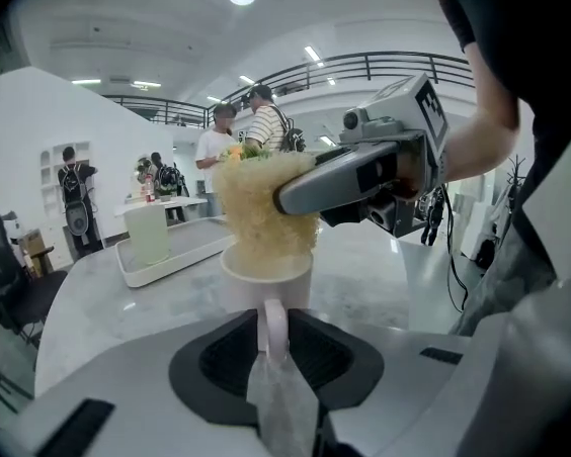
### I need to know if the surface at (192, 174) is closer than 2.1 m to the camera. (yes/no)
no

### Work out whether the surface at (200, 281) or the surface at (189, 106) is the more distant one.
surface at (189, 106)

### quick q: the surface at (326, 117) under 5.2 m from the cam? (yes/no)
yes

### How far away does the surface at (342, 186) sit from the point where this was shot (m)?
0.10

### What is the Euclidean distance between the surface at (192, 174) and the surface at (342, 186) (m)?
5.68

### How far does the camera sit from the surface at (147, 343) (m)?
0.10

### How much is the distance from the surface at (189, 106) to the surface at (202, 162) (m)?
4.87

